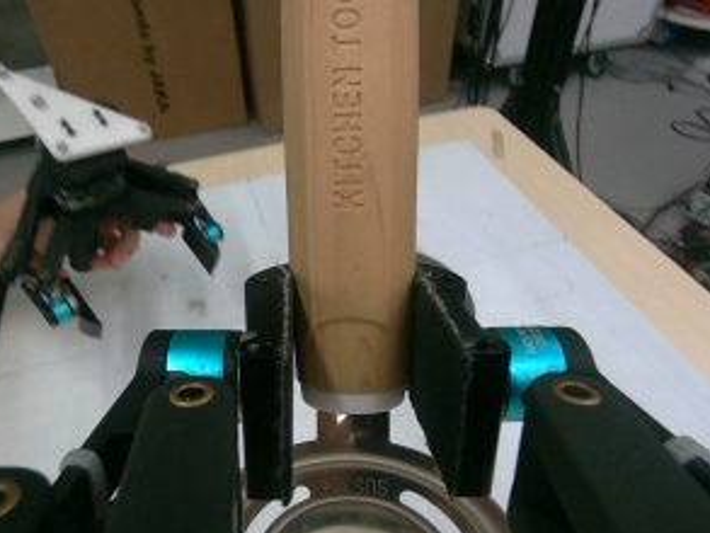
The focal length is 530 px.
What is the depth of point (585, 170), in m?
1.66
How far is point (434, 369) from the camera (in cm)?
8.9
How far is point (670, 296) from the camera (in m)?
0.43
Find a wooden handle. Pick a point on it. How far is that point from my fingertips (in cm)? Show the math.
Where the fingertips would meet: pixel (336, 320), depth ≈ 11.2 cm
Wooden handle: pixel (350, 64), depth ≈ 9.1 cm
Ahead = object depth − fingertip depth = 9.1 − 11.2 = -2.1 cm
Right of the fingertips ≈ 0.1 cm
Down from the fingertips ≈ -4.6 cm
Straight-line distance = √(ahead² + right² + down²) = √((-2.1)² + 0.1² + (-4.6)²) = 5.1 cm
